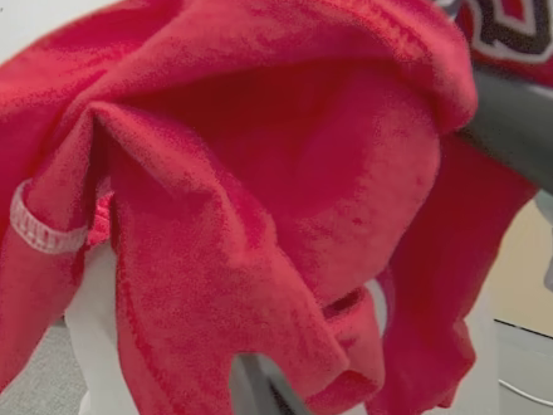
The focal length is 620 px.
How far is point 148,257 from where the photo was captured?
5.70 inches

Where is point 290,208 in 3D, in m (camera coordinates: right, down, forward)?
(0.003, 0.000, 0.158)

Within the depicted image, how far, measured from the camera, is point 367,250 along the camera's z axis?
16.1cm

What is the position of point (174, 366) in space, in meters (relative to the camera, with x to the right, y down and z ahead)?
(-0.024, 0.039, 0.149)

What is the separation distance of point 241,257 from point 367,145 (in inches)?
1.57

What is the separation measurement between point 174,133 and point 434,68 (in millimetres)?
57

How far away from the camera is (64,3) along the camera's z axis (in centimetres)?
102.7

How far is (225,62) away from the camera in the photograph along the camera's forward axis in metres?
0.14

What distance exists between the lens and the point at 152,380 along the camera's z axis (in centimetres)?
15.2

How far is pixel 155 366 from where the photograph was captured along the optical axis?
0.494 ft

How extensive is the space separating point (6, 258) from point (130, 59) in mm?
52

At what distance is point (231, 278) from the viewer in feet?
0.46

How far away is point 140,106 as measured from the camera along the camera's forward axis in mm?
138

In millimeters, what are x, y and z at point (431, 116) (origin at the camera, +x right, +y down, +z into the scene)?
(34, -20, 163)

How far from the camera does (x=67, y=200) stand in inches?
5.16

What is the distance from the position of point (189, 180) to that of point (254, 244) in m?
0.02
